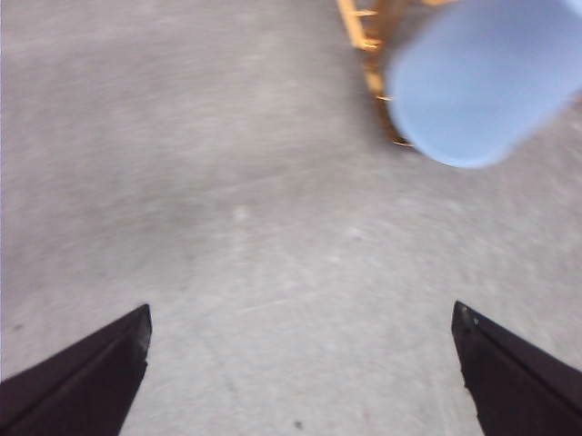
### Is the cup at x=482, y=82 farther from the camera than the spot at pixel x=242, y=187, or is it the other way around?
The spot at pixel x=242, y=187.

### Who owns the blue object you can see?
I can't tell who owns it from a photo.

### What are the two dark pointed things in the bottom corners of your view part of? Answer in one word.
Gripper

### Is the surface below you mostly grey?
Yes, it's mostly grey.

### Any idea how far the spot at pixel x=566, y=33 is from the cup at x=482, y=82?
1.5 inches.

